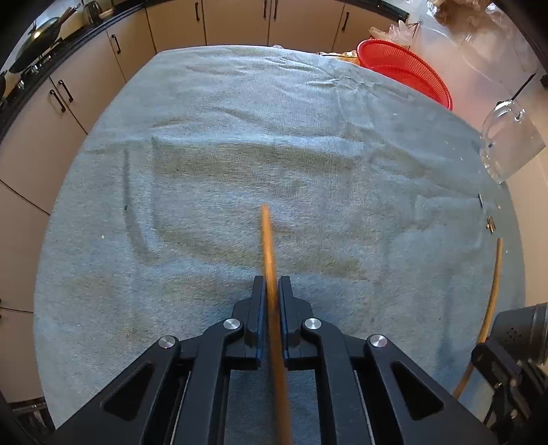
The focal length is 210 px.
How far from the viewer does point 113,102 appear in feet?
0.58

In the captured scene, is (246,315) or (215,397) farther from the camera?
(246,315)

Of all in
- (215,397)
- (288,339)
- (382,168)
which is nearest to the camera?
(215,397)

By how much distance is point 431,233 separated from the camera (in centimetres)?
15.4

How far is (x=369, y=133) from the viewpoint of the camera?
0.601 feet

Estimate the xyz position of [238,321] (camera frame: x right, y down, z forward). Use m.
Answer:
(-0.014, 0.039, 0.082)

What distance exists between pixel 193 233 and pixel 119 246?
6.3 centimetres

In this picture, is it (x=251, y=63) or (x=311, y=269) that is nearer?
(x=311, y=269)

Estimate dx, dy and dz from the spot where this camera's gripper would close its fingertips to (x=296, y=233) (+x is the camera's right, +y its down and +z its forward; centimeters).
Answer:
(1.7, -3.1, 1.2)

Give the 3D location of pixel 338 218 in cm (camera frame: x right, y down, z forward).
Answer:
(4.9, -0.7, 14.9)

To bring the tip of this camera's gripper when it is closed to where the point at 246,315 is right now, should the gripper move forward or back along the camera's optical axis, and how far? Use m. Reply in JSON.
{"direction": "back", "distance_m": 0.043}

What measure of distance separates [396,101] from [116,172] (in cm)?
34.7

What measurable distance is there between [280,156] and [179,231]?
0.10 meters

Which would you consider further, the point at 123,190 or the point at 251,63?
the point at 251,63

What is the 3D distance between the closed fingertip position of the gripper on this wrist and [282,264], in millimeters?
14

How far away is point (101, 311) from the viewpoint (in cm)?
10.9

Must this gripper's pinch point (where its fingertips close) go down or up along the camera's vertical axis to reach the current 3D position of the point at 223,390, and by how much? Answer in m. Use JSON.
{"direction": "down", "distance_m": 0.018}

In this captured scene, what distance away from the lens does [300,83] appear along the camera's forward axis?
201 mm

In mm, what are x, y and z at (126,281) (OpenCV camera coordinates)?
(-103, 37, 120)

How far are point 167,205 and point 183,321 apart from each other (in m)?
0.08

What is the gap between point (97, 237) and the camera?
0.413 ft

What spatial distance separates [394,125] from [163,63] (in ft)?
1.08

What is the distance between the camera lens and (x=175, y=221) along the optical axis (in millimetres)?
137

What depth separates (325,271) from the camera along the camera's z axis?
0.14m

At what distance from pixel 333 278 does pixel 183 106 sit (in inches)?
8.26

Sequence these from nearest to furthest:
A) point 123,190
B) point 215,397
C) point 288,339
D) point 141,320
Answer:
point 215,397 < point 288,339 < point 141,320 < point 123,190

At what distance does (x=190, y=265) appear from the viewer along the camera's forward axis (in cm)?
12.9
